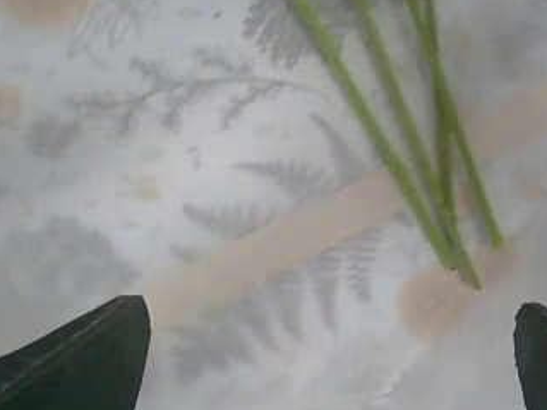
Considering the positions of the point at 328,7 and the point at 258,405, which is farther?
the point at 258,405

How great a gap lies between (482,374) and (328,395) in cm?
9.1

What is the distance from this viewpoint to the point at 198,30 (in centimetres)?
29.4

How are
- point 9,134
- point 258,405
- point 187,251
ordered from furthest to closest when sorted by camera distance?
point 258,405
point 187,251
point 9,134

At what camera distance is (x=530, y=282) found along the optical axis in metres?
0.361

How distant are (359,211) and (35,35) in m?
0.162

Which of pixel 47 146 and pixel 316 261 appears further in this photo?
pixel 316 261

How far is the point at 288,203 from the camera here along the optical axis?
31.9 cm

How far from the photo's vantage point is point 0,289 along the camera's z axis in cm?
29.7

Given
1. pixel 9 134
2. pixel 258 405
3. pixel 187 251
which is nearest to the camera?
pixel 9 134

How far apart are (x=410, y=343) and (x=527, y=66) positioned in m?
0.156

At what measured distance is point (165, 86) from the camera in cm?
29.6

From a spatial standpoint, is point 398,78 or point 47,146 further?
point 398,78

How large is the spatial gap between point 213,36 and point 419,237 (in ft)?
0.461

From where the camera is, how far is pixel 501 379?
1.216ft

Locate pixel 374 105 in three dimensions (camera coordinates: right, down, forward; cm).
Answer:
(4.8, -4.7, 31.9)

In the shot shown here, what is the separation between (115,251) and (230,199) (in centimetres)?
5.6

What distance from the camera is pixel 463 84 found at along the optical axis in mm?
327

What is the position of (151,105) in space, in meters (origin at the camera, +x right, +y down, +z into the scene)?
(-0.051, -0.042, 0.296)

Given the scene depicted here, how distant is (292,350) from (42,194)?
0.455ft

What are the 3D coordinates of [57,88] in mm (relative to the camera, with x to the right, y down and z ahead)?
(-88, -48, 286)

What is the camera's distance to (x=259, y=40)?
0.301 m

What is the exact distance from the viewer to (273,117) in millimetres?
309
